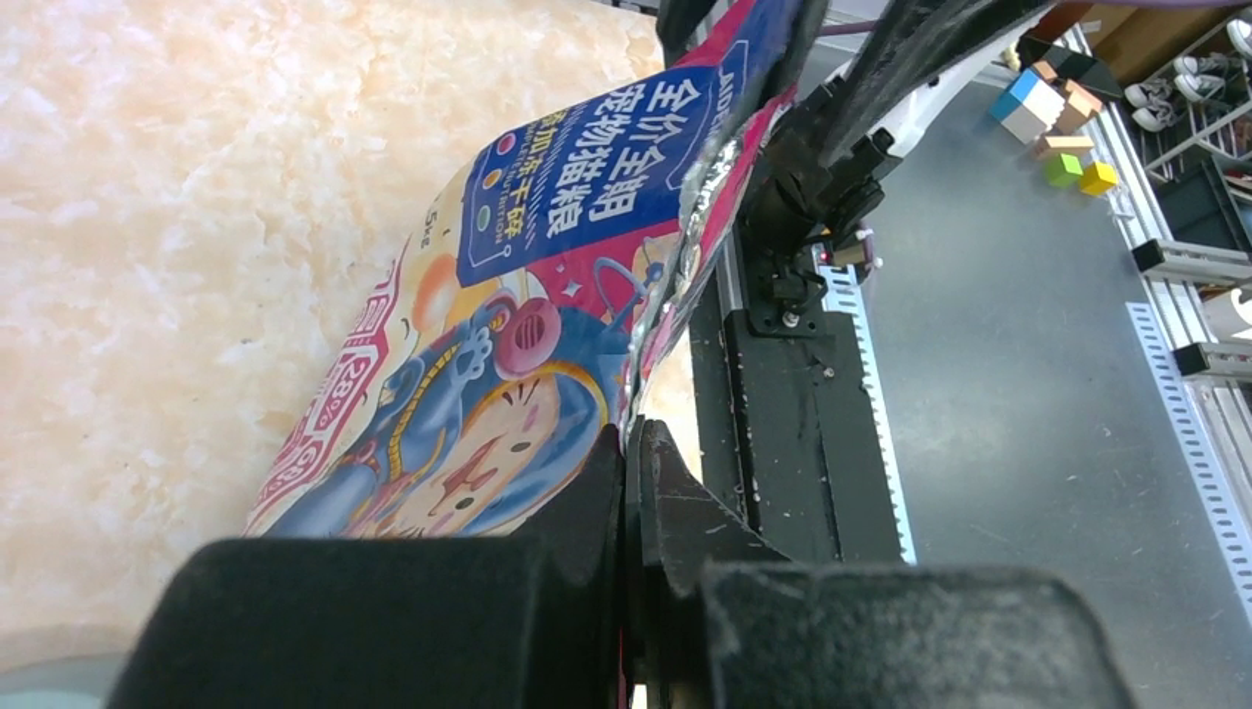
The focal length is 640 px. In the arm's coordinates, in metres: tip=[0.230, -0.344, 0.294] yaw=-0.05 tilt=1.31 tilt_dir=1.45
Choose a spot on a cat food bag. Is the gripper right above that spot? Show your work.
Cat food bag: pixel (527, 309)
Spot straight below the gripper: (522, 569)
Error right in the picture ≈ -0.023 m
Error up in the picture ≈ 0.070 m
Picture right, in the arm's axes = (cos(yaw), sin(yaw)) = (cos(-0.05), sin(-0.05)) = (0.999, -0.050)
Picture up, in the arm's axes = (-sin(yaw), cos(yaw)) = (0.050, 0.999)
Move = error right * picture right + error up * picture up = -0.023 * (0.999, -0.050) + 0.070 * (0.050, 0.999) = (-0.019, 0.071) m
Target = tip + move = (0.230, -0.344) + (-0.019, 0.071) = (0.211, -0.273) m
Distance to move = sqrt((-0.019)^2 + 0.071^2) = 0.073 m
Lined up (within 0.02 m)? 0.073 >= 0.02, so no
